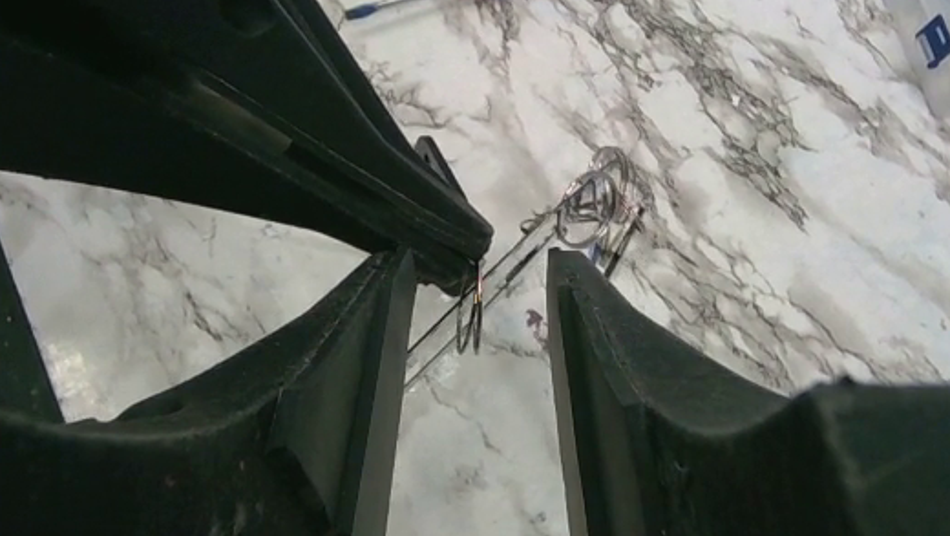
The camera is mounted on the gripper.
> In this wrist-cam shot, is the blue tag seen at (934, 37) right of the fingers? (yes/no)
yes
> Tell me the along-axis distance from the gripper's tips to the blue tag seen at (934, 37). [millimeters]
278 mm
